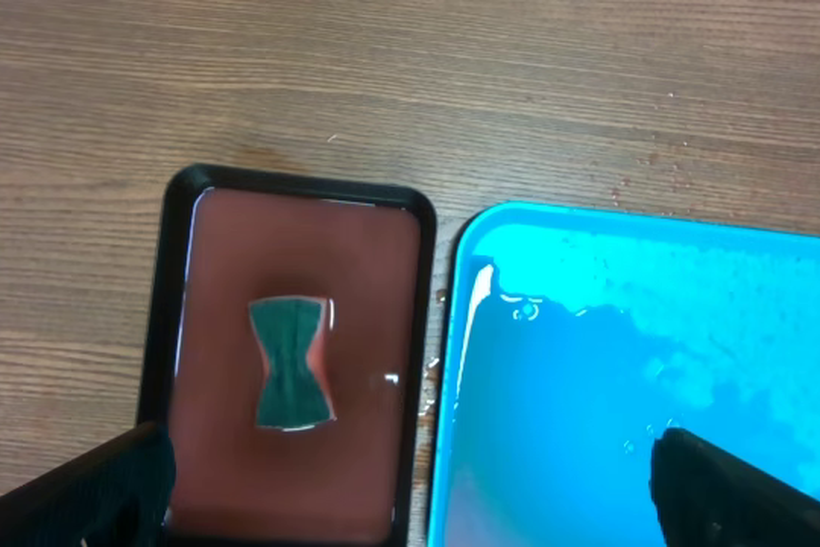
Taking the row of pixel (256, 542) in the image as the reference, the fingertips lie above it.
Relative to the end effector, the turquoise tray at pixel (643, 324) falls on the right.
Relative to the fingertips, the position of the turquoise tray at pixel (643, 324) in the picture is higher.
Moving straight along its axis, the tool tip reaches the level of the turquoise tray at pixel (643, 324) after 0.266 m.
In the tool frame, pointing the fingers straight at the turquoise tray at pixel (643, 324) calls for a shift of 0.184 m right and 0.137 m down.
